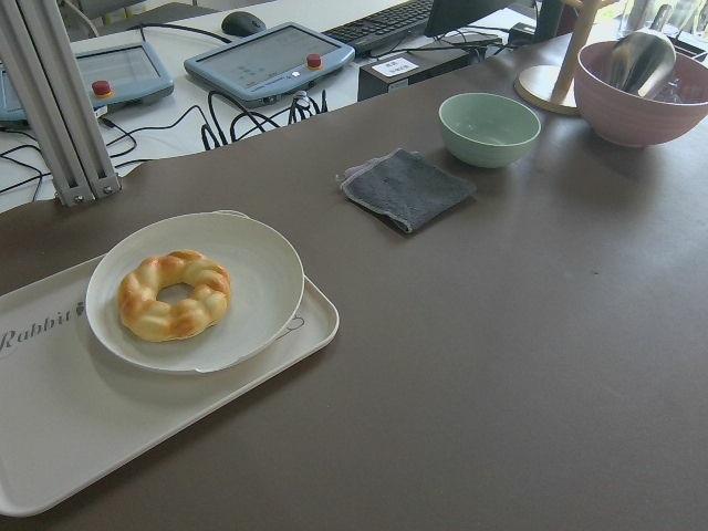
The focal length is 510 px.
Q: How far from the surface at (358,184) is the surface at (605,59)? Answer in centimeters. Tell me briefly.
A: The 3D distance between the surface at (605,59) and the surface at (358,184) comes to 45.2 cm.
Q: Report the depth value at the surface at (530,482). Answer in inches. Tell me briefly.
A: The estimated depth of the surface at (530,482) from the camera is 15.8 in.
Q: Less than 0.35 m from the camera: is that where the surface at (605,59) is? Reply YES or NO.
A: NO.
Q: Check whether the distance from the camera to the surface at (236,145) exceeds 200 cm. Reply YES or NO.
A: NO.
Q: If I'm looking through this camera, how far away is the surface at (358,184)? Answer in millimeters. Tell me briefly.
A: The surface at (358,184) is at a depth of 636 mm.
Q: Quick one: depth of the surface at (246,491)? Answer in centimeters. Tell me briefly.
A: The camera sees the surface at (246,491) at a depth of 38.0 cm.
